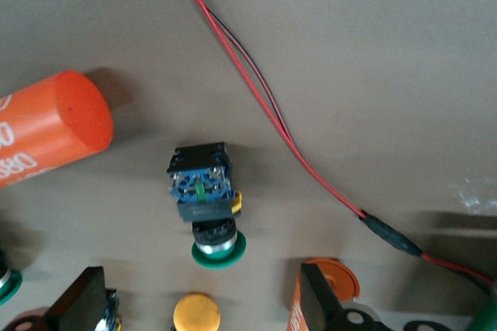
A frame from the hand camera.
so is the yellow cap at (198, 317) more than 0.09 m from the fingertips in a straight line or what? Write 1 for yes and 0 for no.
1
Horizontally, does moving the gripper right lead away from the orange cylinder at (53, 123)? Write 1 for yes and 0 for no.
1
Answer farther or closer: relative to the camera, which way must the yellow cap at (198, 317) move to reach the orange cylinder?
closer
